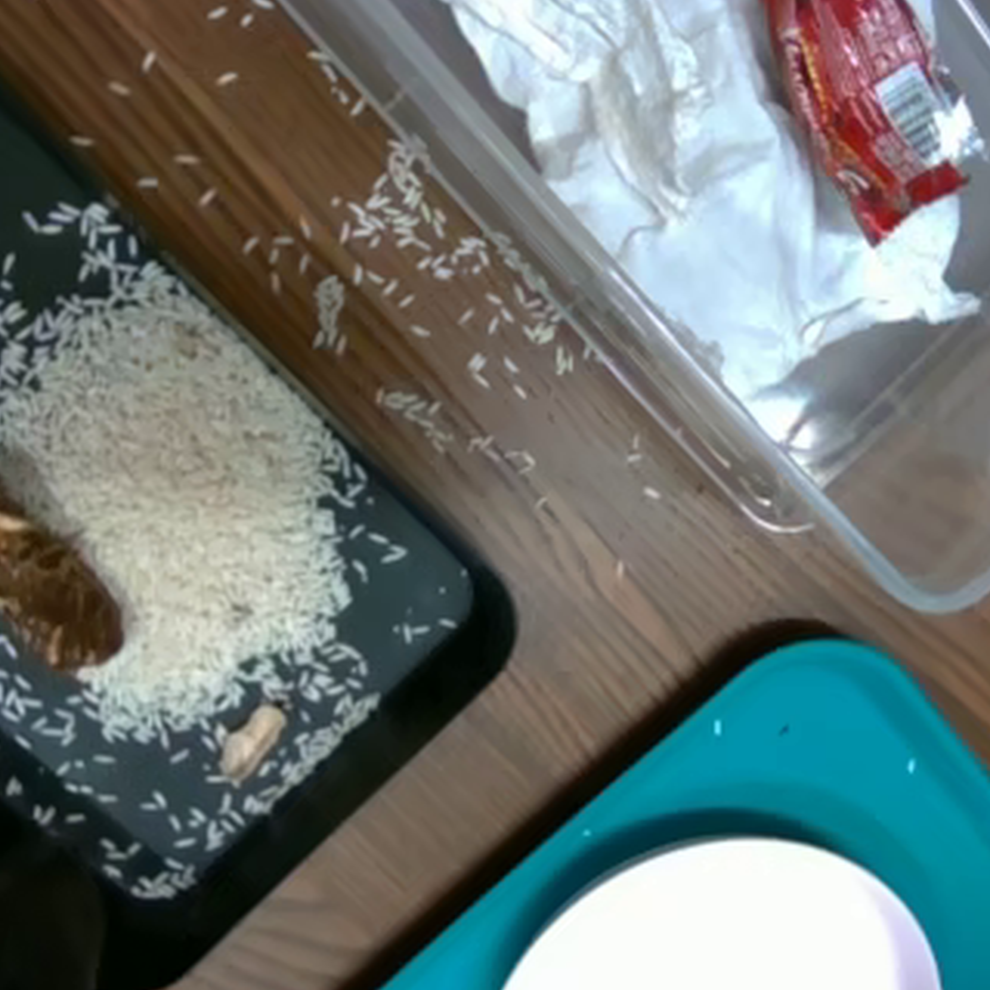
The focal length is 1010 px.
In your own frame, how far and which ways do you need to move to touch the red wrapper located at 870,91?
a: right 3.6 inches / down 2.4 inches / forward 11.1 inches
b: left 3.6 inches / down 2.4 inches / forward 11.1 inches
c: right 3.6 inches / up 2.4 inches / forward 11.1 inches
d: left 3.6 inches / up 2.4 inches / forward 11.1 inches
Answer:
c
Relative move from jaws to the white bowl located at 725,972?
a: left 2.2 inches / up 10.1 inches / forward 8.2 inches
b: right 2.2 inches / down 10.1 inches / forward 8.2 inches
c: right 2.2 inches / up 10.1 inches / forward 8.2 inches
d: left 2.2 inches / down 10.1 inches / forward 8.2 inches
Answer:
b
